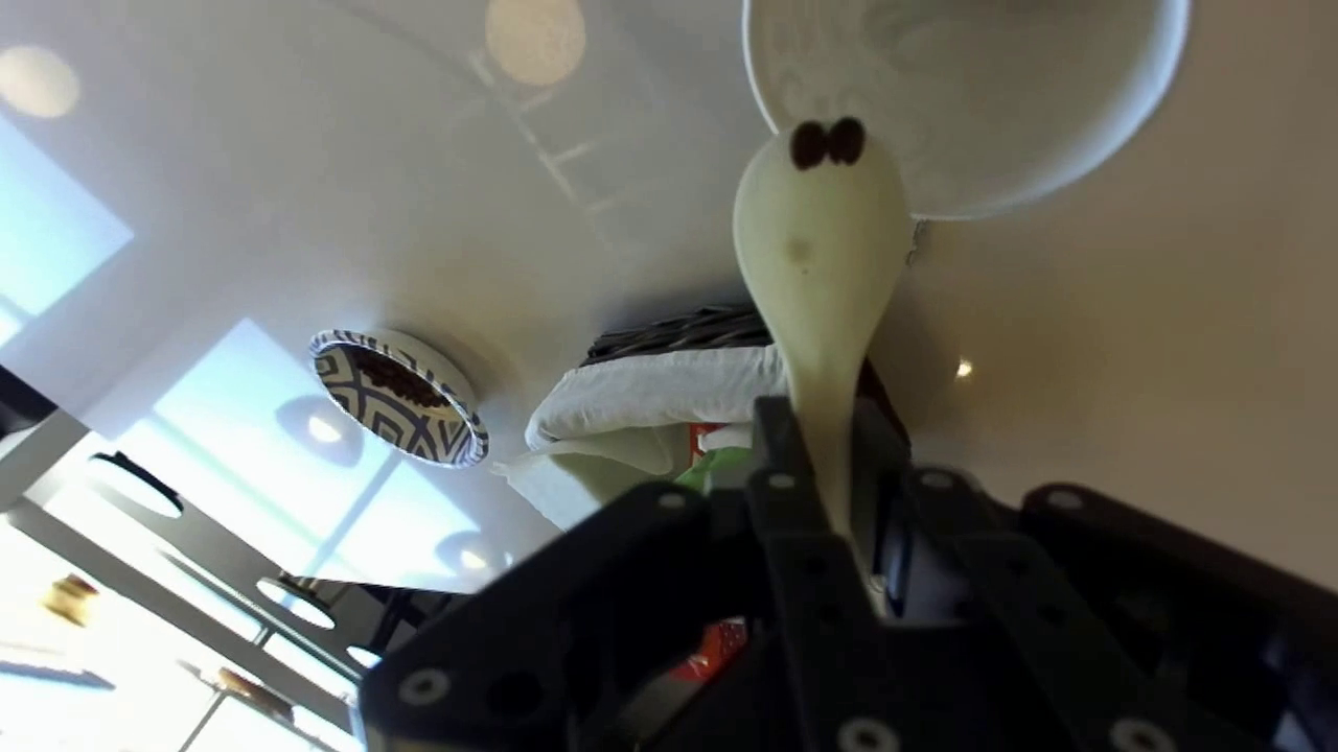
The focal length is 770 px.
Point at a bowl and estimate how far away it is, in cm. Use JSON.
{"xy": [409, 403], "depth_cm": 61.9}
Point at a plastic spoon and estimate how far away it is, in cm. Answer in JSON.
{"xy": [821, 224], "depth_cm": 15.7}
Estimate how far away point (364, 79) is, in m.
0.383
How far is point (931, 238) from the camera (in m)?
0.333
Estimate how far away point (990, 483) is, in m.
0.441
